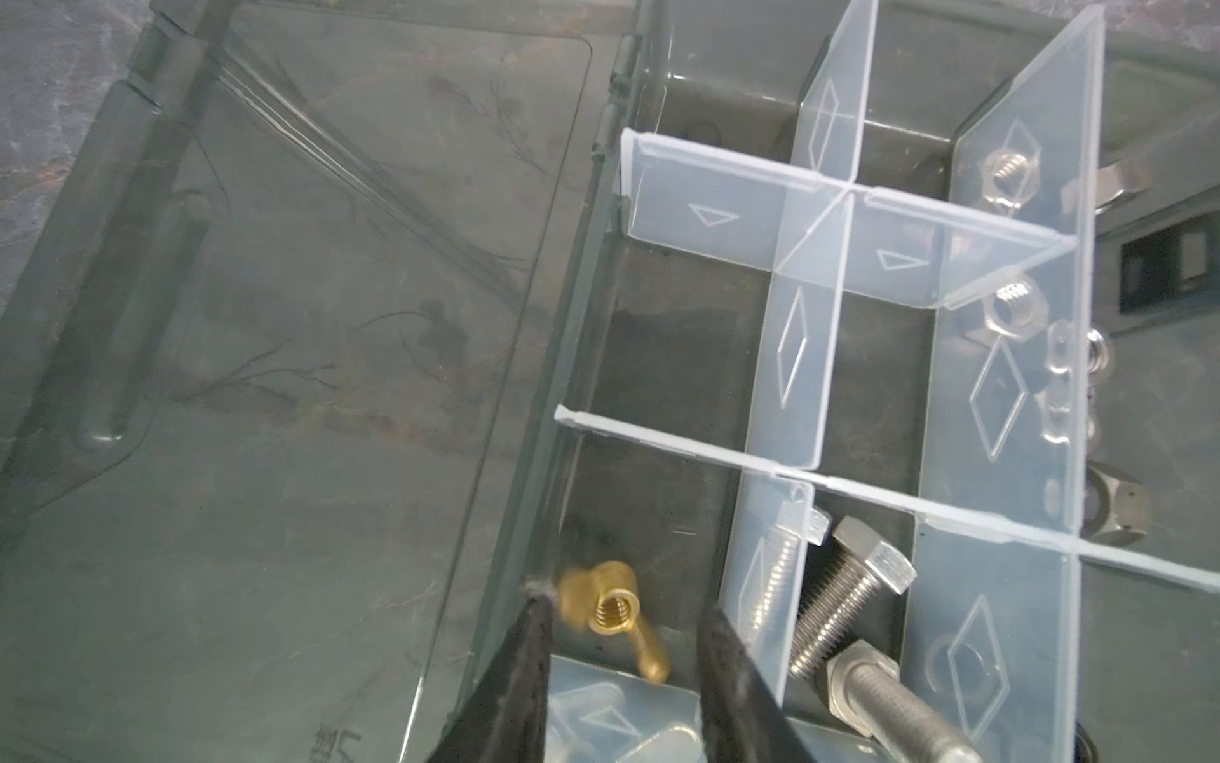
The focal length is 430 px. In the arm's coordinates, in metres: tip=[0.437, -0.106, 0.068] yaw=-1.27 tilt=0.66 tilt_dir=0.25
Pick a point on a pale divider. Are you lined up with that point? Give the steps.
Pale divider: pixel (767, 580)
Spot straight below the gripper: (616, 571)
Gap right in the picture ≈ 0.039 m
Gap up in the picture ≈ 0.004 m
Picture right, in the arm's axes = (cos(yaw), sin(yaw)) = (cos(-1.27), sin(-1.27)) = (0.296, -0.955)
Picture up, in the arm's axes = (-sin(yaw), cos(yaw)) = (0.955, 0.296)
Move = gap right * picture right + gap up * picture up = 0.039 * (0.296, -0.955) + 0.004 * (0.955, 0.296) = (0.015, -0.036) m
Target = tip + move = (0.437, -0.106) + (0.015, -0.036) = (0.452, -0.142) m
Distance to move = sqrt(0.015^2 + (-0.036)^2) = 0.039 m
Lined up (within 0.02 m)? 0.039 >= 0.02, so no
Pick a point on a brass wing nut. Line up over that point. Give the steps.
Brass wing nut: pixel (611, 611)
Spot straight below the gripper: (616, 571)
Gap right in the picture ≈ -0.002 m
Gap up in the picture ≈ -0.012 m
Picture right, in the arm's axes = (cos(yaw), sin(yaw)) = (cos(-1.27), sin(-1.27)) = (0.296, -0.955)
Picture up, in the arm's axes = (-sin(yaw), cos(yaw)) = (0.955, 0.296)
Move = gap right * picture right + gap up * picture up = -0.002 * (0.296, -0.955) + (-0.012) * (0.955, 0.296) = (-0.012, -0.002) m
Target = tip + move = (0.437, -0.106) + (-0.012, -0.002) = (0.425, -0.108) m
Distance to move = sqrt((-0.012)^2 + (-0.002)^2) = 0.012 m
Lined up before the move (within 0.02 m)? 0.012 < 0.02, so yes
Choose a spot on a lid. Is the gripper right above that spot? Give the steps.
Lid: pixel (297, 332)
Spot straight below the gripper: (616, 571)
Gap right in the picture ≈ -0.119 m
Gap up in the picture ≈ 0.077 m
Picture right, in the arm's axes = (cos(yaw), sin(yaw)) = (cos(-1.27), sin(-1.27)) = (0.296, -0.955)
Picture up, in the arm's axes = (-sin(yaw), cos(yaw)) = (0.955, 0.296)
Move = gap right * picture right + gap up * picture up = -0.119 * (0.296, -0.955) + 0.077 * (0.955, 0.296) = (0.038, 0.136) m
Target = tip + move = (0.437, -0.106) + (0.038, 0.136) = (0.475, 0.030) m
Distance to move = sqrt(0.038^2 + 0.136^2) = 0.141 m
Lined up (within 0.02 m)? 0.141 >= 0.02, so no
